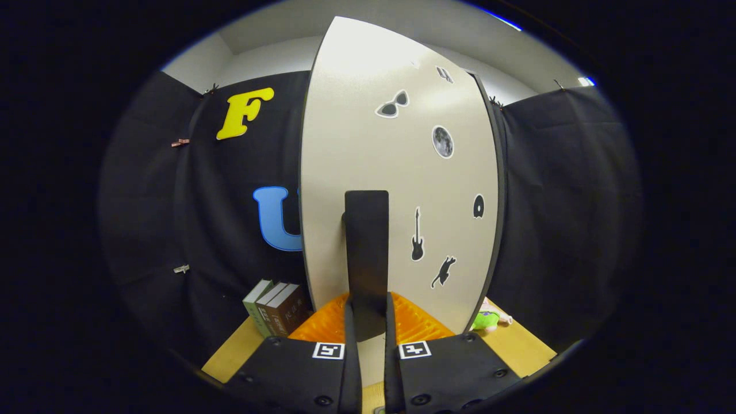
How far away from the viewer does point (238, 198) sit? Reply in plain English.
66.5 cm or so.
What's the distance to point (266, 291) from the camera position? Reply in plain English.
The depth is 48.5 cm.
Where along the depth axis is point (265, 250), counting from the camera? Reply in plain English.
Somewhere near 71.7 cm.
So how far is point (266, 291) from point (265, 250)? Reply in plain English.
About 28.4 cm apart.
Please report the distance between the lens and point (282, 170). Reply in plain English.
The camera is 70.1 cm from point (282, 170).
